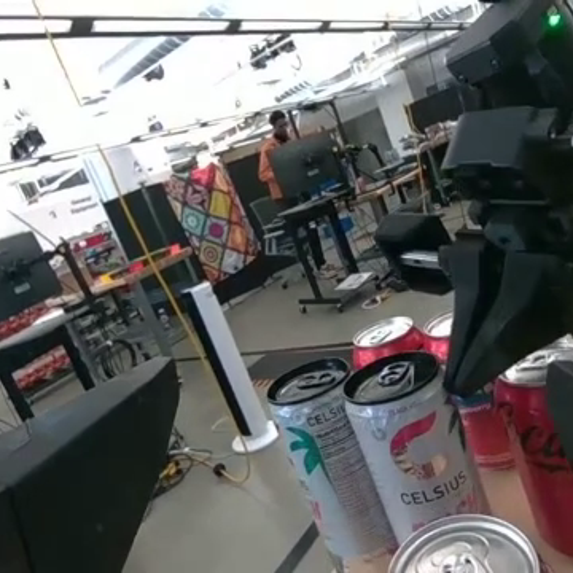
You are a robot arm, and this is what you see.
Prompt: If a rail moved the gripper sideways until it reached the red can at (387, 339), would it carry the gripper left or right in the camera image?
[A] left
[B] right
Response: [B] right

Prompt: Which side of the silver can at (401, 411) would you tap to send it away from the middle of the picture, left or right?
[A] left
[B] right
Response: [A] left

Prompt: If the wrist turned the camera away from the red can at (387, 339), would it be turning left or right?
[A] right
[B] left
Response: [B] left

